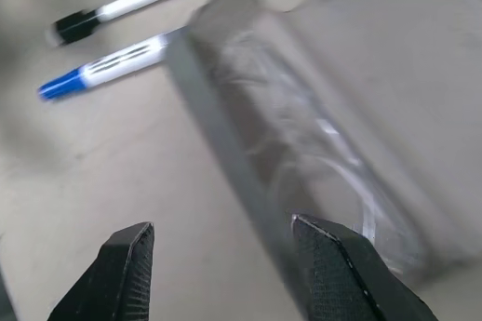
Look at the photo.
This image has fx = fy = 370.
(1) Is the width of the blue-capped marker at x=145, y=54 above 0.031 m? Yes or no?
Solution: No.
